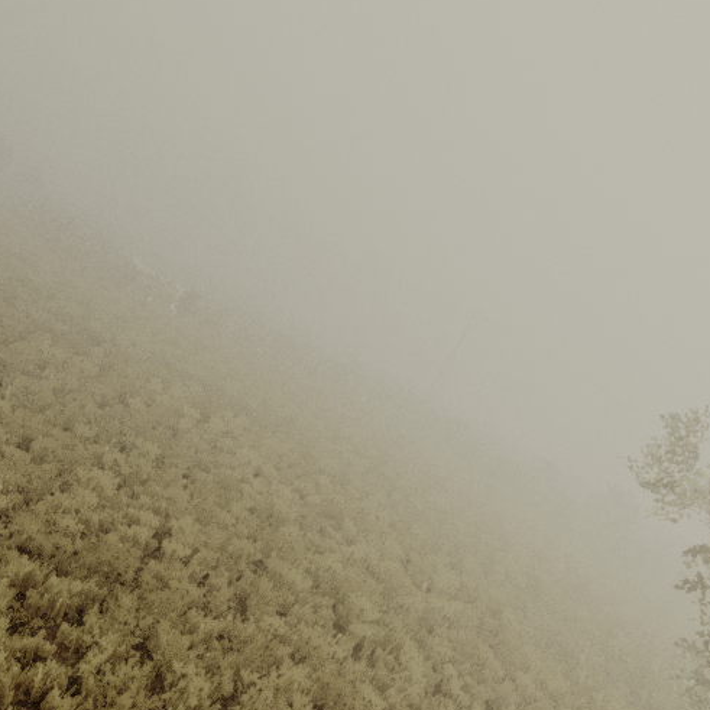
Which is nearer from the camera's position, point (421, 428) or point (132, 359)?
point (132, 359)

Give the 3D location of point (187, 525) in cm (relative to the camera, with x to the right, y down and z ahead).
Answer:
(-286, 296, 800)

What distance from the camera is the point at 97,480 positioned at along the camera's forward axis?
25.9 feet

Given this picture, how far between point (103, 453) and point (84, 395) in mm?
2453

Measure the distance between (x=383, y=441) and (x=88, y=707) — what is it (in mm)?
17667

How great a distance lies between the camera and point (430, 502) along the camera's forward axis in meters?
17.0

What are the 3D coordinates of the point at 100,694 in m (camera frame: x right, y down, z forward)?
(-2.70, 3.63, 4.89)

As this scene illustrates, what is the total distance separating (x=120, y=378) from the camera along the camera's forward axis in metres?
13.2

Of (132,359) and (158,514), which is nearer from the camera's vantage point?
(158,514)

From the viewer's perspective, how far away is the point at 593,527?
2552cm

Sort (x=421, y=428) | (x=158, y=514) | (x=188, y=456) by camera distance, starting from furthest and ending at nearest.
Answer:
(x=421, y=428), (x=188, y=456), (x=158, y=514)

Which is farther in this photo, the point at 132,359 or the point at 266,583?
the point at 132,359

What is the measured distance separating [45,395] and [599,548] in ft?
85.3

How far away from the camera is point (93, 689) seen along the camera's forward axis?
16.2 feet

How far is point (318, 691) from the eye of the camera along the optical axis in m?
6.12

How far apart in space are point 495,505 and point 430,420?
948 centimetres

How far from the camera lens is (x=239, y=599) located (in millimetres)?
7596

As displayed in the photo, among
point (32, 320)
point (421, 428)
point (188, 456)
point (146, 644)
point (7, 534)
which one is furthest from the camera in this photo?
point (421, 428)

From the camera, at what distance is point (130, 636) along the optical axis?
18.4 feet

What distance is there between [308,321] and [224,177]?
25.3 m

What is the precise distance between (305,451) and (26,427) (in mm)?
7505

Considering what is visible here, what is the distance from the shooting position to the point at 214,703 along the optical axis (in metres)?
5.61
